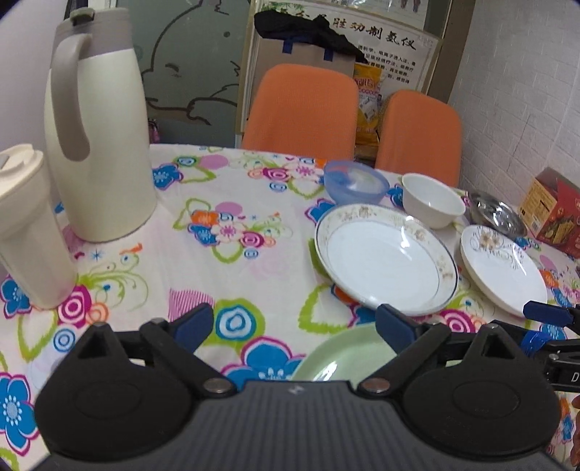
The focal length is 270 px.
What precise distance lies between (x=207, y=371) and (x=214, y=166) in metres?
0.419

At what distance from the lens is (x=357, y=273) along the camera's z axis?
0.961 ft

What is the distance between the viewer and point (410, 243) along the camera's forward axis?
34.0cm

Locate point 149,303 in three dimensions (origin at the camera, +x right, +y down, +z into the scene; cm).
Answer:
(-14.1, 5.9, 22.1)

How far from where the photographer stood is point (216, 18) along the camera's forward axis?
96.4 centimetres

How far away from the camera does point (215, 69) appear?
1.158 metres

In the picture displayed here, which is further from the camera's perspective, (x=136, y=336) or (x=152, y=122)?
(x=152, y=122)

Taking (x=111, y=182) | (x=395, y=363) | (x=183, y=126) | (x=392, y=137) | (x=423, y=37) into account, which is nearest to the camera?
(x=395, y=363)

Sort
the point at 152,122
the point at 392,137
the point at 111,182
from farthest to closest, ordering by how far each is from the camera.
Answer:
the point at 152,122
the point at 392,137
the point at 111,182

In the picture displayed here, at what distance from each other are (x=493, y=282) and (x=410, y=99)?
0.799m

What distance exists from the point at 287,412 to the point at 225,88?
1508 millimetres

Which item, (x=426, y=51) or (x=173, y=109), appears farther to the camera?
(x=173, y=109)

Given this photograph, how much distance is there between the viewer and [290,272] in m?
0.284

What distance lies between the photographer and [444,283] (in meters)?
0.281

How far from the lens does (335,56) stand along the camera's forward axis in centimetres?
95.8

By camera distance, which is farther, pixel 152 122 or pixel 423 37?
pixel 152 122

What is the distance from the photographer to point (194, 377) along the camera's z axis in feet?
0.203

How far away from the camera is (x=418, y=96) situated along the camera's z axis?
84.4cm

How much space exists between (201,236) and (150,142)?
1221 millimetres

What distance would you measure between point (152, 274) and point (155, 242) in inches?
1.92

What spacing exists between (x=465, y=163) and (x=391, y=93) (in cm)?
53.5

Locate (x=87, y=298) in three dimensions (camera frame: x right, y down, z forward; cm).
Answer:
(-21.1, 5.8, 20.4)

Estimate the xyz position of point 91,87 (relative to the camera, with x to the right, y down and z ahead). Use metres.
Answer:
(-0.187, -0.138, 0.158)
